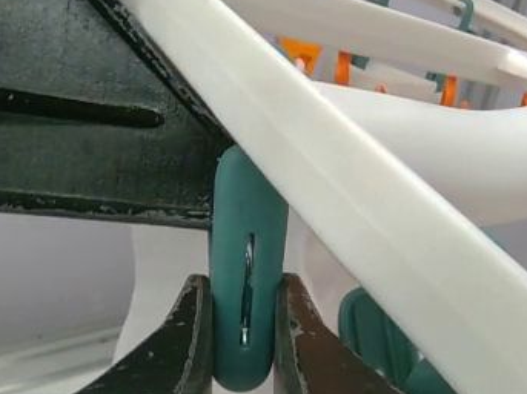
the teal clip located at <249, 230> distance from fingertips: 28 millimetres
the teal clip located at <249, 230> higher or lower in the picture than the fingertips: higher
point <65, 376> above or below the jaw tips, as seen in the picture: below
